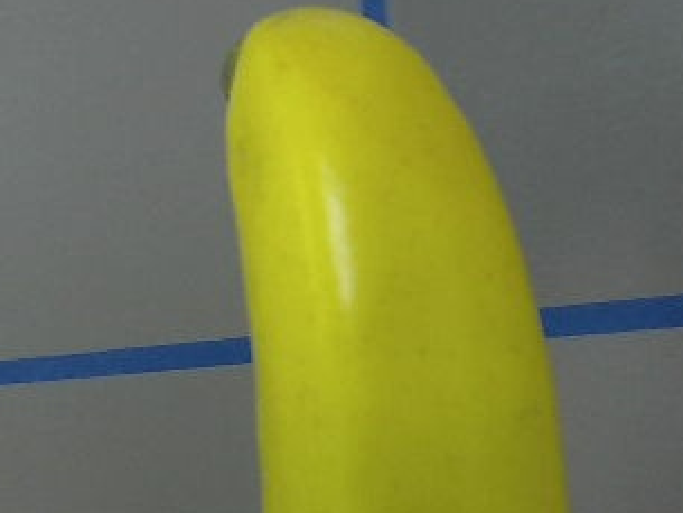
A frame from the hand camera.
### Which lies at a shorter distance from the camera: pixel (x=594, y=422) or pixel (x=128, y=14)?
pixel (x=594, y=422)

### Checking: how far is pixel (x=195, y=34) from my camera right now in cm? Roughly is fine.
40

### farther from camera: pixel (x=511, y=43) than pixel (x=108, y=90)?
no

